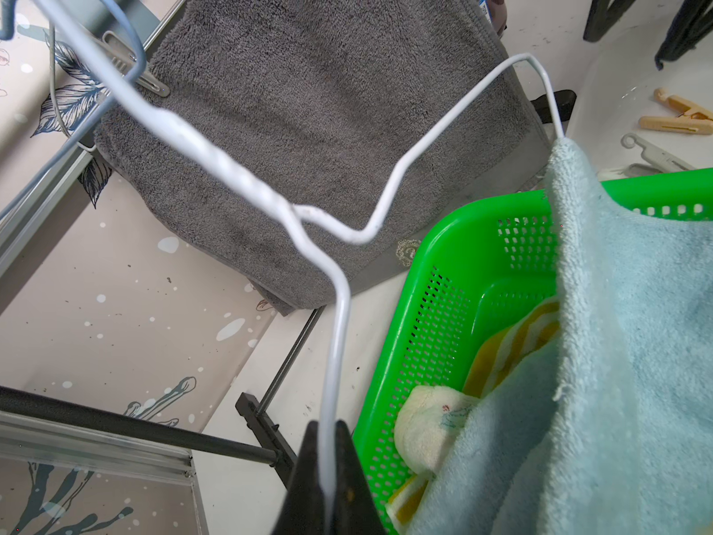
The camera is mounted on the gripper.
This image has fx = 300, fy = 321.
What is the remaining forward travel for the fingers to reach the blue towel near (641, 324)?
9.2 centimetres from the fingertips.
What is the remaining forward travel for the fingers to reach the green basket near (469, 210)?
23.7 centimetres from the fingertips.
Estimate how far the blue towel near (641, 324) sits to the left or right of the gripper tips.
Roughly 20.2 centimetres to the right.
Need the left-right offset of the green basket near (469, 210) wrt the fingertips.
14.9 centimetres to the right to line up with the green basket near (469, 210).
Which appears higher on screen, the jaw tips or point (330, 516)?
In the photo, the jaw tips appear higher than point (330, 516).
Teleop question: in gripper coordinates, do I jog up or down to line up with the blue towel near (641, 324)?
To aim directly at the blue towel near (641, 324), the end effector must shift, in its own frame, down.
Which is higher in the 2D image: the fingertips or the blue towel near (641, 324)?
The blue towel near (641, 324) is higher in the 2D image.
